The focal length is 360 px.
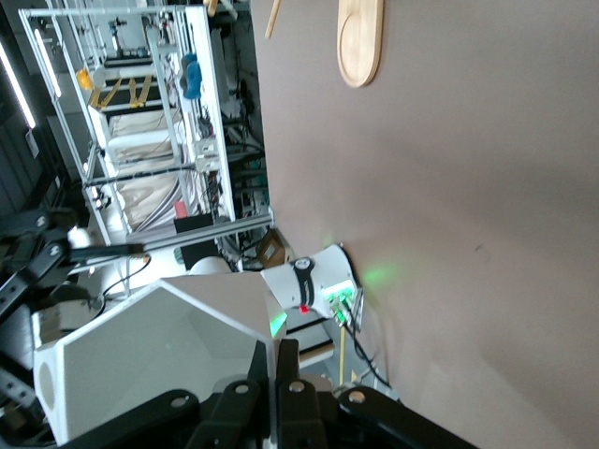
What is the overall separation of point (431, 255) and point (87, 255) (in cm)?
54.2

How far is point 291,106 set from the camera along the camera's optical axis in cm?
116.7

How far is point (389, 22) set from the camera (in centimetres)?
61.3

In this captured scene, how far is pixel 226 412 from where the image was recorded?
101mm

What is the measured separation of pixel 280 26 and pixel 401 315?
35.51 inches

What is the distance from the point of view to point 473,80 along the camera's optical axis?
482mm

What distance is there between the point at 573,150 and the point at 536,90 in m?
0.079

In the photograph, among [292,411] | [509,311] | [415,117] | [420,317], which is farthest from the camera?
[420,317]

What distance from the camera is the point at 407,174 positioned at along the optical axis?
668 mm

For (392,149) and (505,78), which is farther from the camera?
(392,149)

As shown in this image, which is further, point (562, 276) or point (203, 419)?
point (562, 276)

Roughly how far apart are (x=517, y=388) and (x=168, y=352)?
557 millimetres

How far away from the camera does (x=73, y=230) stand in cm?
37.5

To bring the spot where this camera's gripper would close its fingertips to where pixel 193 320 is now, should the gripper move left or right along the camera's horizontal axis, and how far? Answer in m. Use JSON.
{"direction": "left", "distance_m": 0.047}

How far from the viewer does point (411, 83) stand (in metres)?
0.598

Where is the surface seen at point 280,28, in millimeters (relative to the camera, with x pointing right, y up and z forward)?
(-66, 602, 1096)

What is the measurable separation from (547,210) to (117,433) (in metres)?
0.479

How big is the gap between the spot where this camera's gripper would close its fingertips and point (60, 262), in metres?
0.297

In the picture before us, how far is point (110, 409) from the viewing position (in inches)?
6.36

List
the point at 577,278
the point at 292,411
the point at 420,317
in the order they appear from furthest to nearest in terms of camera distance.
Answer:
1. the point at 420,317
2. the point at 577,278
3. the point at 292,411

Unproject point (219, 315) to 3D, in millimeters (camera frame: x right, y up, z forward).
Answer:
(-36, -39, 157)

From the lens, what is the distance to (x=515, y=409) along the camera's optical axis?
54.9cm

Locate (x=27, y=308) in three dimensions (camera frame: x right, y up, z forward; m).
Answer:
(-0.262, -0.079, 0.343)

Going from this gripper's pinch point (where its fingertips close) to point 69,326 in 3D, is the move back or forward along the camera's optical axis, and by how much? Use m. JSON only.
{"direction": "forward", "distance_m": 0.187}

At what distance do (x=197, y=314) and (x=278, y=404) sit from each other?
97 millimetres

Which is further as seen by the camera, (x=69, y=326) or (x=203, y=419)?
(x=69, y=326)

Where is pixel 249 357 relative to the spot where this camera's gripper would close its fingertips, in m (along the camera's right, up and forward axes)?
(-0.017, -0.011, 0.029)
